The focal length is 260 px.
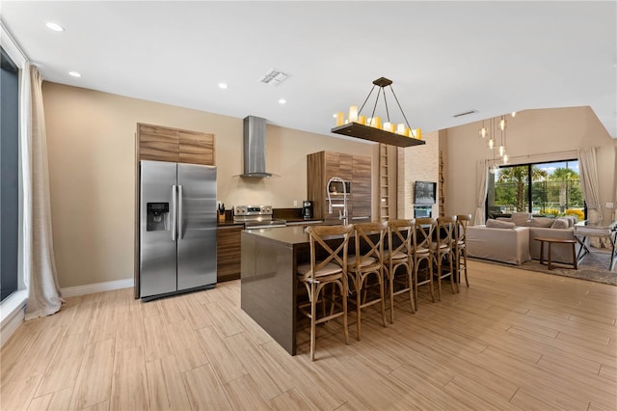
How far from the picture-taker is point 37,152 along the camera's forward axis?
2836 mm

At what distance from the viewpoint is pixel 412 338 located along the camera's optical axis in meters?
2.37

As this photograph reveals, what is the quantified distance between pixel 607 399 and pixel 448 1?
9.76 feet

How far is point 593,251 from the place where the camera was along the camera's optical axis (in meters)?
6.16

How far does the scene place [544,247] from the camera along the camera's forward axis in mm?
5023

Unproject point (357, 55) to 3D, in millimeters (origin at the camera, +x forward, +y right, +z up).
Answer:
(2730, 519, 1597)

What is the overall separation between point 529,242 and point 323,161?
14.8 feet

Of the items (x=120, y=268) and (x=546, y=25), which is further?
(x=120, y=268)

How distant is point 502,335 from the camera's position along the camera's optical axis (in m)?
2.41

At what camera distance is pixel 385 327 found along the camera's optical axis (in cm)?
257

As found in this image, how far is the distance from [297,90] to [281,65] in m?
0.67

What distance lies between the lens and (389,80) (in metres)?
3.25

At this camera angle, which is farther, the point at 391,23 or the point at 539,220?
the point at 539,220

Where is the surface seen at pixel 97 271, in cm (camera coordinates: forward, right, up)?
(359, -295, -92)

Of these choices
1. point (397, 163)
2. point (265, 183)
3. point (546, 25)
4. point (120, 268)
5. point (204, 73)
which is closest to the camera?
point (546, 25)

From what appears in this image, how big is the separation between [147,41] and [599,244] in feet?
33.1

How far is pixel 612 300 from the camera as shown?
322 cm

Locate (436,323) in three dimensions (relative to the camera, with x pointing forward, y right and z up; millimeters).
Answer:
(2641, 1316, -1217)

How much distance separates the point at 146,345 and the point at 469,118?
5.75 metres

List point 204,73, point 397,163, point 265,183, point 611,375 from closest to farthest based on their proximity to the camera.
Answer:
1. point 611,375
2. point 204,73
3. point 265,183
4. point 397,163

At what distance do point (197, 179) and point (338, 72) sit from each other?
7.80 ft

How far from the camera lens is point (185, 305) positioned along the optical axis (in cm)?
316
